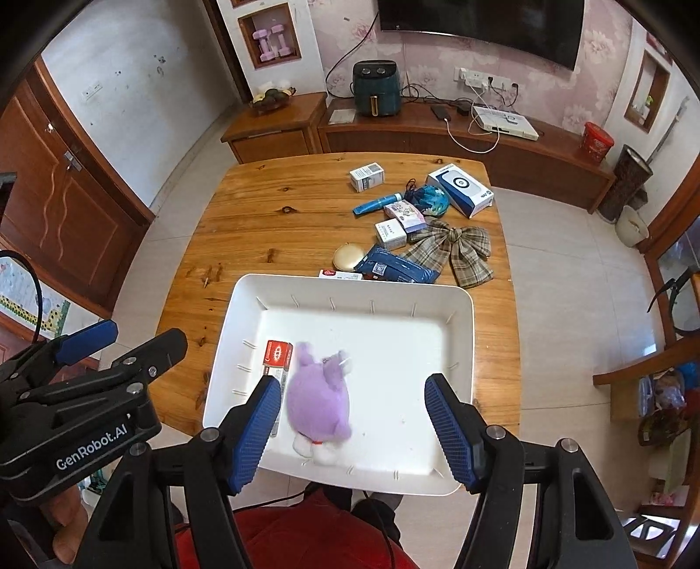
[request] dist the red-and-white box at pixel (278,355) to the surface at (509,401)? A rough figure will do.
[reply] 0.32 meters
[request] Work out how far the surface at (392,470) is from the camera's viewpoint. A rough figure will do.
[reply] 0.28 meters
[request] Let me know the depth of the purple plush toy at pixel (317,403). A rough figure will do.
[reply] 0.31 meters
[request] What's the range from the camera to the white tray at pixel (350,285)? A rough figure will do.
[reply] 0.32 meters
